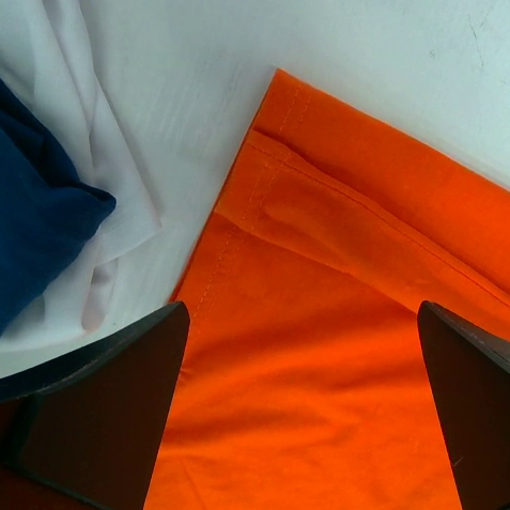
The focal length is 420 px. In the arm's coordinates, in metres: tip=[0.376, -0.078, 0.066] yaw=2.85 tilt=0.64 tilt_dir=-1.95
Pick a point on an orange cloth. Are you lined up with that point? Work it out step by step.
Orange cloth: at (344, 223)
Spot straight below the gripper: (296, 272)
Gap right in the picture ≈ 0.022 m
Gap up in the picture ≈ 0.023 m
Picture right, in the arm's axes = (cos(yaw), sin(yaw)) = (cos(2.85), sin(2.85)) = (-0.958, 0.287)
Picture up, in the arm's axes = (-sin(yaw), cos(yaw)) = (-0.287, -0.958)
Move = gap right * picture right + gap up * picture up = 0.022 * (-0.958, 0.287) + 0.023 * (-0.287, -0.958) = (-0.028, -0.016) m
Goal = tip + move = (0.376, -0.078) + (-0.028, -0.016) = (0.348, -0.094) m
Length of the move = sqrt((-0.028)^2 + (-0.016)^2) = 0.032 m
Lined up (within 0.02 m)? 0.032 >= 0.02, so no
